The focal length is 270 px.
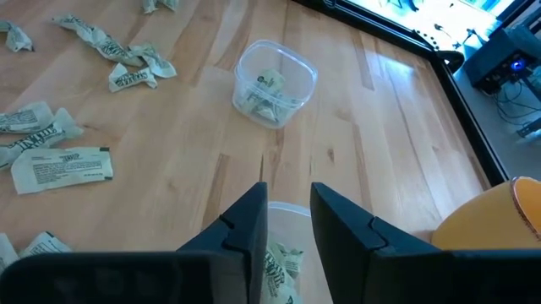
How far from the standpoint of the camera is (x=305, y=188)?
0.285m

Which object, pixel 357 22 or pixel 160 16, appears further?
pixel 357 22

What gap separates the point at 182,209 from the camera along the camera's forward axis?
8.94 inches

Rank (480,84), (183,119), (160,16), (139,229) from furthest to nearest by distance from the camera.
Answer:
(480,84), (160,16), (183,119), (139,229)

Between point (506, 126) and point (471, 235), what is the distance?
3.220 meters

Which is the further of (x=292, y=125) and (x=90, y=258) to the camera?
(x=292, y=125)

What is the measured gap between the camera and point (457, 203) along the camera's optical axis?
1.171ft

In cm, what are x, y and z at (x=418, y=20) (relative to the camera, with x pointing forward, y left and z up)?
(330.0, -180.7, 157.0)

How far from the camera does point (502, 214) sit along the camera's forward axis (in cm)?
22.6

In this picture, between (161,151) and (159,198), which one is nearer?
(159,198)

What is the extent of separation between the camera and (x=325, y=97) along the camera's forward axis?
38.9 cm

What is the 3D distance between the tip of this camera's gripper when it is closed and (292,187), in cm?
17.2

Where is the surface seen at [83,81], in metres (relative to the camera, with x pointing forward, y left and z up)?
(0.264, 0.180, 0.067)

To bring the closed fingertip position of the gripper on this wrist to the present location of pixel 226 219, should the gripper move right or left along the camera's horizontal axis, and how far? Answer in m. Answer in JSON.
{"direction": "left", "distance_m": 0.022}

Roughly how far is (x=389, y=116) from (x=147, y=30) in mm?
358

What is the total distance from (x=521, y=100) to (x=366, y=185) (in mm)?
3639

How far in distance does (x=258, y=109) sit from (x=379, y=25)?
1.411ft

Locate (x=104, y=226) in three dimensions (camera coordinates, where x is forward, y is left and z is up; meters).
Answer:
(0.199, 0.120, -0.056)

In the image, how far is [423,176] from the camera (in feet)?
1.197

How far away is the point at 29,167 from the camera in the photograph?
0.195 meters

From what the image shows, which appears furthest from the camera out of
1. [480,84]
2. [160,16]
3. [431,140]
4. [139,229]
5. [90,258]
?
[480,84]

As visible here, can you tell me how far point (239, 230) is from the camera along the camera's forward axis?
0.067 m

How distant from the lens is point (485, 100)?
284.3 centimetres

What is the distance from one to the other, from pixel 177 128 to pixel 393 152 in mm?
277

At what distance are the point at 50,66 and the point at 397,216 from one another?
388mm

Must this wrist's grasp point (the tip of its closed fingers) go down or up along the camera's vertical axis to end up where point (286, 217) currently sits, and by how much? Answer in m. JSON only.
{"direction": "down", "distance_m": 0.031}

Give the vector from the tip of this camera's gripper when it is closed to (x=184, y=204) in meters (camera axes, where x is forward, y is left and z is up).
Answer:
(0.121, 0.081, -0.027)
